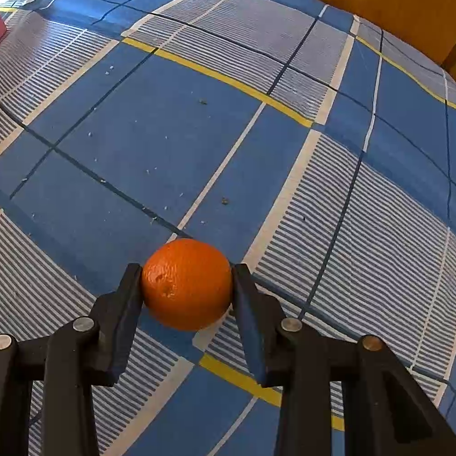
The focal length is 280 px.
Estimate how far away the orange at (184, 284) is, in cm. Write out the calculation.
Real size ≈ 3.5 cm
Opposite edges: (141, 284), (232, 284)
Apparent size = 232 - 141 = 91 px
Distance from the camera = focal length × real size / apparent size = 280 × 3.5 / 91 = 10.8 cm
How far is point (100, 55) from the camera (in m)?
0.197
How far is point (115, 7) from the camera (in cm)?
22.4
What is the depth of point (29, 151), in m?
0.160
